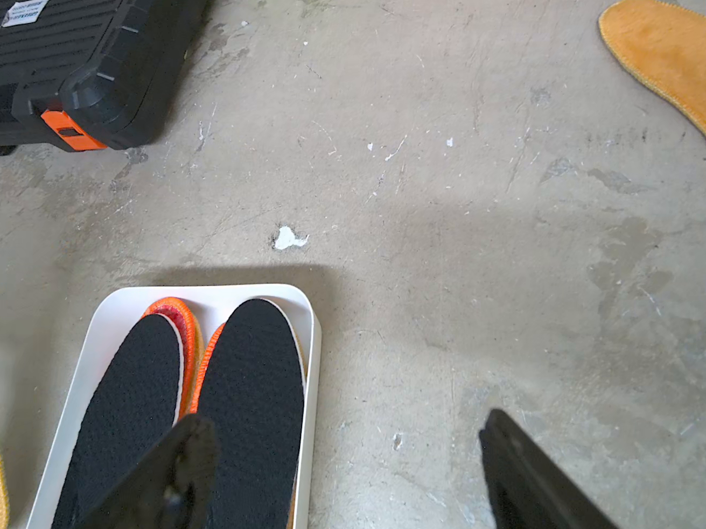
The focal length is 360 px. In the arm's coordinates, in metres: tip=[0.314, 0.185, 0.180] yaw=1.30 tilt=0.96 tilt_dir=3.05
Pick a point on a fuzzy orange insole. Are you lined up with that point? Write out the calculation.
Fuzzy orange insole: at (693, 61)
Spot straight below the gripper: (404, 430)
Offset right in the image ≈ 0.244 m
Offset up in the image ≈ 0.242 m
Image right, in the arm's axes = (cos(yaw), sin(yaw)) = (cos(1.30), sin(1.30)) = (0.267, 0.964)
Image up, in the arm's axes = (-sin(yaw), cos(yaw)) = (-0.964, 0.267)
Move = offset right × image right + offset up × image up = 0.244 × (0.267, 0.964) + 0.242 × (-0.964, 0.267) = (-0.168, 0.300) m
New position = tip + move = (0.314, 0.185) + (-0.168, 0.300) = (0.146, 0.485) m
Length of the move = √((-0.168)² + 0.300²) = 0.344 m
Lined up (within 0.02 m)? 0.344 ≥ 0.02, so no
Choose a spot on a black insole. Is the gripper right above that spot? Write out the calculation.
Black insole: at (251, 393)
Spot straight below the gripper: (404, 430)
Offset right in the image ≈ -0.096 m
Offset up in the image ≈ 0.020 m
Image right, in the arm's axes = (cos(yaw), sin(yaw)) = (cos(1.30), sin(1.30)) = (0.267, 0.964)
Image up, in the arm's axes = (-sin(yaw), cos(yaw)) = (-0.964, 0.267)
Move = offset right × image right + offset up × image up = -0.096 × (0.267, 0.964) + 0.020 × (-0.964, 0.267) = (-0.045, -0.087) m
New position = tip + move = (0.314, 0.185) + (-0.045, -0.087) = (0.269, 0.098) m
Length of the move = √((-0.045)² + (-0.087)²) = 0.098 m
Lined up (within 0.02 m)? 0.098 ≥ 0.02, so no
